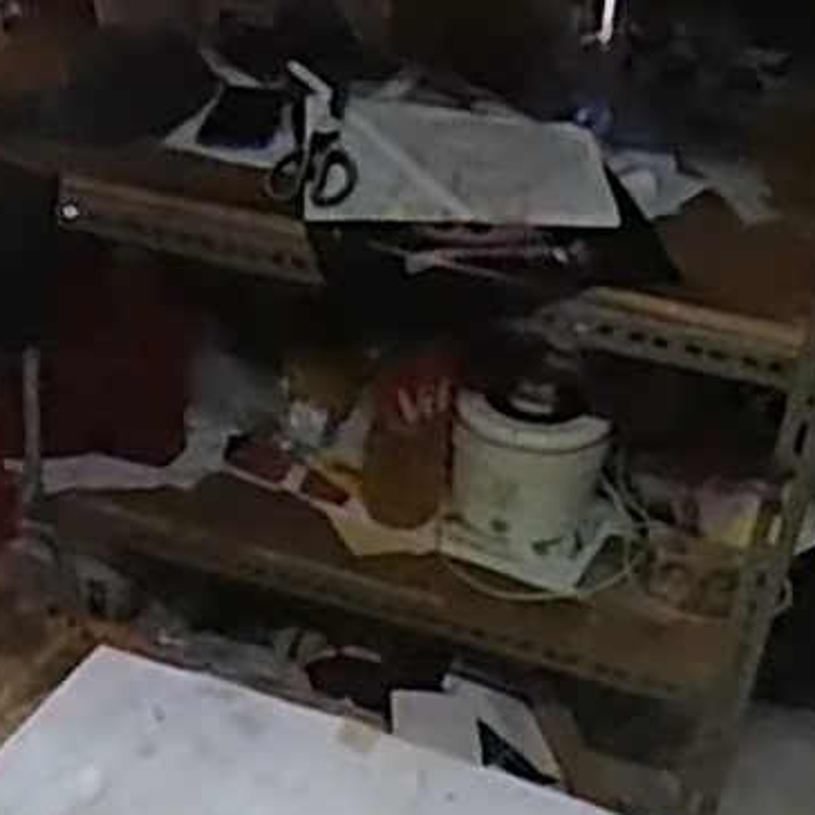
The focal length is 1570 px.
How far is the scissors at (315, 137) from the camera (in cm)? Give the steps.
Edge pixels: (328, 80), (307, 218)
Physical span across the view ~ 14.0 cm
Span in pixels = sqrt((328 - 307)**2 + (218 - 80)**2) = 140 px
Depth = focal length * physical span / span in pixels = 1570 * 14.0 / 140 = 157.0 cm
